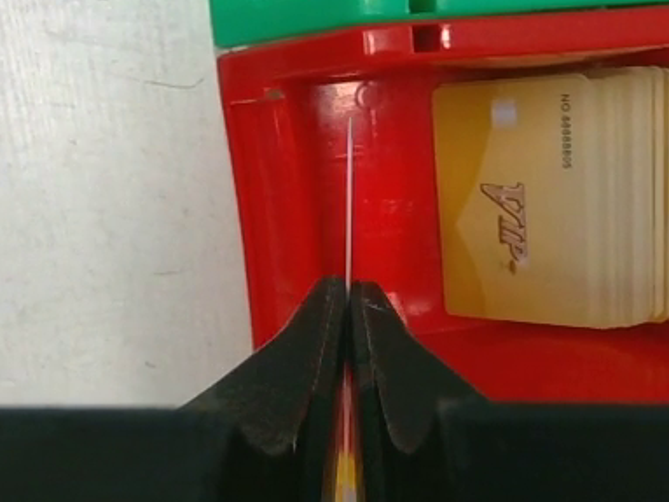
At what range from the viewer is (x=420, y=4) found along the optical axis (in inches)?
6.76

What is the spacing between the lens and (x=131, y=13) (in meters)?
0.237

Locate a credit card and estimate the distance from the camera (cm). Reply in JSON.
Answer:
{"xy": [348, 198], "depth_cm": 25.0}

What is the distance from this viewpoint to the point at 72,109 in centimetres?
24.2

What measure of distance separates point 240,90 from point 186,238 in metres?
0.071

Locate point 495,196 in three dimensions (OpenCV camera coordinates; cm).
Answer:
(5.7, -1.9, 24.3)

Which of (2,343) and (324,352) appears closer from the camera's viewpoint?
(324,352)

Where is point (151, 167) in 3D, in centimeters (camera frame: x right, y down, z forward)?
(-6.6, -3.0, 24.9)

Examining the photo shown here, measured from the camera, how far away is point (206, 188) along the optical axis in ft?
0.827

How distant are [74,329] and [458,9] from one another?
0.180 m

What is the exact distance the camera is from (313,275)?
0.221m

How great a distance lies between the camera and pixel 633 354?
0.744ft

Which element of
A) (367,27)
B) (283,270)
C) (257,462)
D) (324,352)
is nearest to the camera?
(257,462)

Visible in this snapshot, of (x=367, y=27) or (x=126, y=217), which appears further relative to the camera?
(x=126, y=217)

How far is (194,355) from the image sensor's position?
265 mm

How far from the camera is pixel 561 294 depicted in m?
0.240

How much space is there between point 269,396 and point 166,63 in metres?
0.184

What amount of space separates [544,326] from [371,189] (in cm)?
8.2

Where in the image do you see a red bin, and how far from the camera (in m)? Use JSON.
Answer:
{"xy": [390, 212], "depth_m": 0.256}
